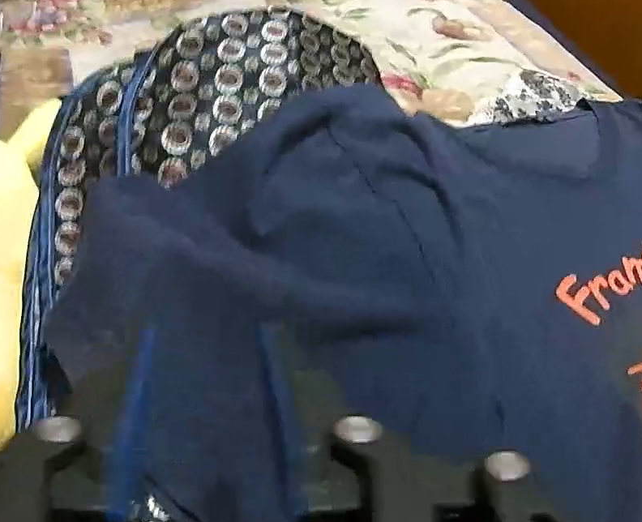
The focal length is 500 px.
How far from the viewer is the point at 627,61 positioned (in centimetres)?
134.2

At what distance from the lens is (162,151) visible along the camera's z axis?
0.22 metres

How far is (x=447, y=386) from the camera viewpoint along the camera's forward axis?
179 mm

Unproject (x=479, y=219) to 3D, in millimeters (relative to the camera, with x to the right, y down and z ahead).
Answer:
(103, -24, 310)

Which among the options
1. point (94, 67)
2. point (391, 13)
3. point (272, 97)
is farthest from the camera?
point (391, 13)

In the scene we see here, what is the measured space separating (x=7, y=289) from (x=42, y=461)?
1.266 feet

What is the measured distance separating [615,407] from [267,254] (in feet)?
0.70

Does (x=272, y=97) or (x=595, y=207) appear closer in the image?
(x=272, y=97)

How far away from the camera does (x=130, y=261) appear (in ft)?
0.56

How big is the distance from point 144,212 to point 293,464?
13.8cm

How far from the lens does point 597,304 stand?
0.28 metres

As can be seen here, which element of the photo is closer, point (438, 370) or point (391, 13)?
point (438, 370)

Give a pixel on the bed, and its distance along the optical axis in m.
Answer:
(420, 25), 1.052 m

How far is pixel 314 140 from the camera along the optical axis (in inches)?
9.28

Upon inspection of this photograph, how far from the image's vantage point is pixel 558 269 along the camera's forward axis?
29.4 centimetres

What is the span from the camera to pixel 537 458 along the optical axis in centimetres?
22.2

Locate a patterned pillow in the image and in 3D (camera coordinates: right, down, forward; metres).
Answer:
(217, 90), at (-0.050, -0.085, 0.234)

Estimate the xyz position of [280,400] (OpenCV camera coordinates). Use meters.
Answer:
(-0.007, 0.026, 0.092)

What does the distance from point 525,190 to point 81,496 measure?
33.6 centimetres
